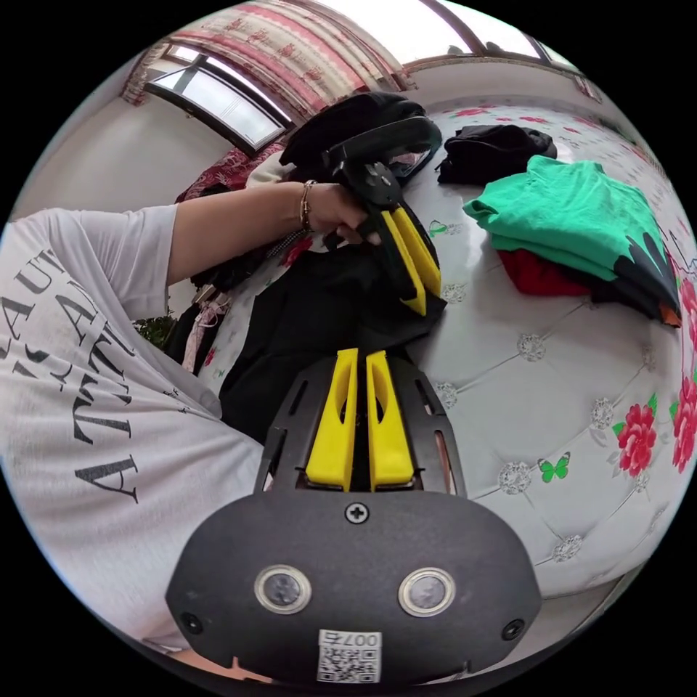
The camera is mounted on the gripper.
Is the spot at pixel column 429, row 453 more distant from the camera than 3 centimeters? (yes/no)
Yes
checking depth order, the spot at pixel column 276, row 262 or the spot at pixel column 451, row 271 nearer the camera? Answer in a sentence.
That's the spot at pixel column 451, row 271.
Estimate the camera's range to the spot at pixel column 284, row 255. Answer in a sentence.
The spot at pixel column 284, row 255 sits about 61.3 centimeters away.
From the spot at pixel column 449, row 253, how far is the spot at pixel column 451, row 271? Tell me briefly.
About 3.8 centimeters.
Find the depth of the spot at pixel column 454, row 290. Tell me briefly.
23.7 centimeters.
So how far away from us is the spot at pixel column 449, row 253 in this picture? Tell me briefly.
Close to 26.1 centimeters.
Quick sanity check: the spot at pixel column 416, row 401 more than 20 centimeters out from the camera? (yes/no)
No
